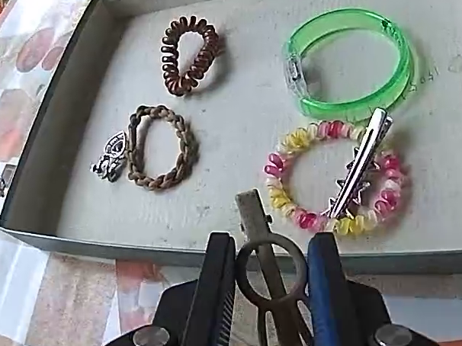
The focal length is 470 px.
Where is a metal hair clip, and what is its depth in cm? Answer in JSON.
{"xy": [354, 184], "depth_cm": 22.5}
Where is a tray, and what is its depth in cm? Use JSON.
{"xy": [460, 218], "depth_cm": 20.8}
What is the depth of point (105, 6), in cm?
36.9
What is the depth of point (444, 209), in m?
0.213
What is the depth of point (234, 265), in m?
0.114
